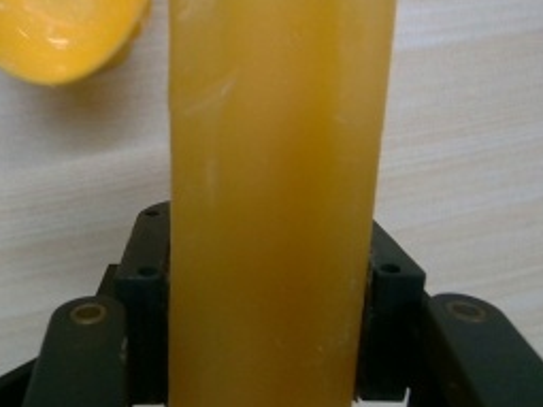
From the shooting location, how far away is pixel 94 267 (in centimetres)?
18.6

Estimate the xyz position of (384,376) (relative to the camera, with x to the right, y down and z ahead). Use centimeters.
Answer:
(1.9, 3.0, 8.3)

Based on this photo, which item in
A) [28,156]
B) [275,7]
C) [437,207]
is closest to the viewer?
[275,7]

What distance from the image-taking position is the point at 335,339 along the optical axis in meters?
0.07

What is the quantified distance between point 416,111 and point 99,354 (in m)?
0.20

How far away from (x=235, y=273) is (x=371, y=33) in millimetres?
39

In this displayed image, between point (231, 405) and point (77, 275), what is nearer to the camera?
point (231, 405)

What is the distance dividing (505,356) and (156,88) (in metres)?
0.17

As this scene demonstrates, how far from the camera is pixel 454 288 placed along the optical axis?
9.12 inches

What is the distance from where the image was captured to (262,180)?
6.6 cm

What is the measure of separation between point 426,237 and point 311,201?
0.568ft

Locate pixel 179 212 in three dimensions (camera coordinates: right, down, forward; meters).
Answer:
(-0.014, 0.001, 0.067)

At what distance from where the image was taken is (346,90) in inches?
2.58

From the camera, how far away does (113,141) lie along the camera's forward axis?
0.19 metres

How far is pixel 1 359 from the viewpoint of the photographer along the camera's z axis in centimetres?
17.5

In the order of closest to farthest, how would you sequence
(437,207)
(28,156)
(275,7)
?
(275,7) < (28,156) < (437,207)

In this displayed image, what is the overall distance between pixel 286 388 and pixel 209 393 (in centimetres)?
1.2

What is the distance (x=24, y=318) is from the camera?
0.18 m

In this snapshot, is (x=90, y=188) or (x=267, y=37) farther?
(x=90, y=188)

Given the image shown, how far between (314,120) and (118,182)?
5.58 inches

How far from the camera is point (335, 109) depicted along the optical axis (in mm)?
66

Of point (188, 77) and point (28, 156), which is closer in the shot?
point (188, 77)

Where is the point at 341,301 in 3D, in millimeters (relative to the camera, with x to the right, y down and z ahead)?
(11, 15, 73)
